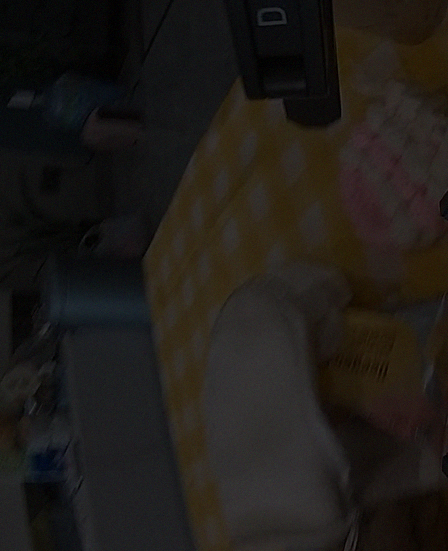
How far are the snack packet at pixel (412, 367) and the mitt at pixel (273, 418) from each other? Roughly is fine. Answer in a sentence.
Going straight from the snack packet at pixel (412, 367) to the mitt at pixel (273, 418) covers 7 cm.
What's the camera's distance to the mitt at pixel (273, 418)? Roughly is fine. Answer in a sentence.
The scene depth at the mitt at pixel (273, 418) is 27 cm.
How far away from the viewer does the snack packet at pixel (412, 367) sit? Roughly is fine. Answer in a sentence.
The scene depth at the snack packet at pixel (412, 367) is 24 cm.
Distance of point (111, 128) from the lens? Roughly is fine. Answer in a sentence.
The depth of point (111, 128) is 216 cm.
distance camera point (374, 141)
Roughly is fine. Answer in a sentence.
The depth of point (374, 141) is 29 cm.
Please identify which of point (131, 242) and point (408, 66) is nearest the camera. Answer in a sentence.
Between point (131, 242) and point (408, 66), the one closer to the camera is point (408, 66).
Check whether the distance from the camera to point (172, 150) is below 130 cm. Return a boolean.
false
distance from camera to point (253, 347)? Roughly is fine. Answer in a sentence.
The depth of point (253, 347) is 29 cm.
